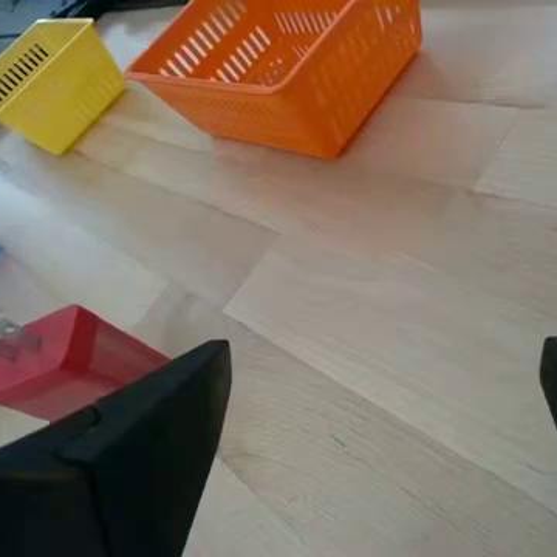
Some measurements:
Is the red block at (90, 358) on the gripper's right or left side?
Pretty sure it's left.
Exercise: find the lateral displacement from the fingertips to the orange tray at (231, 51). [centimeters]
It comes to 8.6cm left.
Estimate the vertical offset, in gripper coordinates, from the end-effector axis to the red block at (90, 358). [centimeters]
Move the gripper 3.6cm down.
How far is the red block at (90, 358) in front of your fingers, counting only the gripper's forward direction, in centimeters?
6.3cm in the pointing direction.
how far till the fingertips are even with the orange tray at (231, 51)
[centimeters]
26.6cm along the approach axis.
